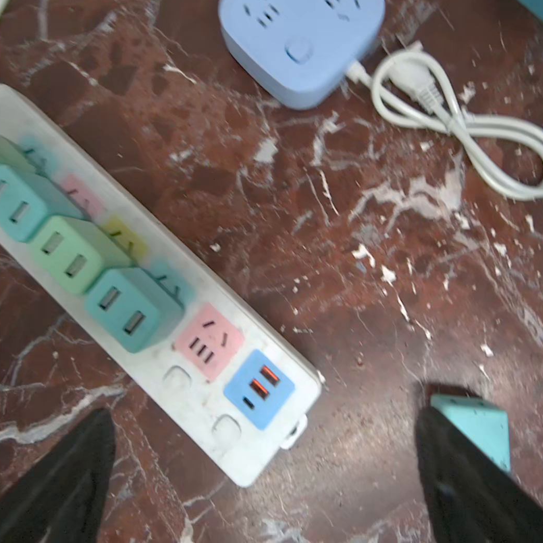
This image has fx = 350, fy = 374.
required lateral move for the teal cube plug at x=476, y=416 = right
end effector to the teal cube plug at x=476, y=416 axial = 82 millimeters
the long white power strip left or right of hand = left
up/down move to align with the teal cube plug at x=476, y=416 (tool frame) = 106 millimeters down
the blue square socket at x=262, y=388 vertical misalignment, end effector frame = 96 millimeters down
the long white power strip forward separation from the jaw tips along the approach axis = 91 millimeters
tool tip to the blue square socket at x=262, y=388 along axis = 95 millimeters
